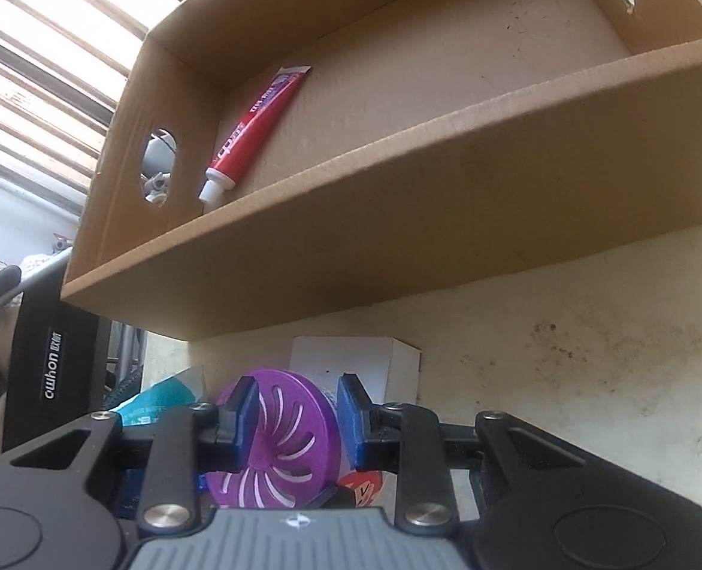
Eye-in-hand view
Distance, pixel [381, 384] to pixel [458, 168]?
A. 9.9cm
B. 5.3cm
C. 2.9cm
A
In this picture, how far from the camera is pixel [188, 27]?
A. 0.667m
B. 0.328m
B
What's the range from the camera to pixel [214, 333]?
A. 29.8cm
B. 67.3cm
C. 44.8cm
A
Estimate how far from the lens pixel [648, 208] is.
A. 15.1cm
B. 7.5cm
A
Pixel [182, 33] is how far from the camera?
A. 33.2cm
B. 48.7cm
A
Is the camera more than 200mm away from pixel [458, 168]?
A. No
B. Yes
A
